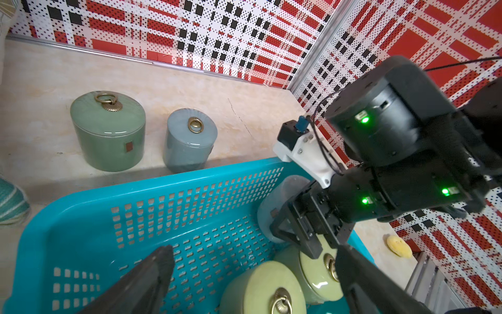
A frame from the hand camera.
What move in the plane normal to the approach direction makes the tool tip face the green canister at column 108, row 130 head-on?
(a) 18.4 cm left; 1.3 cm up
(b) 18.4 cm right; 1.3 cm up
a
gap between jaw tips and the pale grey-blue tea canister at column 271, row 201?
(a) 9.3 cm
(b) 84.2 cm
(c) 19.4 cm
(d) 40.5 cm
c
how much to nudge the hand left or right for the turquoise basket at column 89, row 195
(a) 14.6 cm left
(b) 14.6 cm right
a
